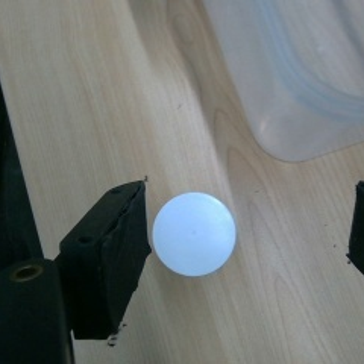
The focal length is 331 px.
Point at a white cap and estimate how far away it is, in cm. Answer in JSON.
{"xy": [194, 232], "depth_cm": 15.7}
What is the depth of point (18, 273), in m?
0.067
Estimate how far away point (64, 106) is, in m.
0.222
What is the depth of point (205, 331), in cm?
19.9
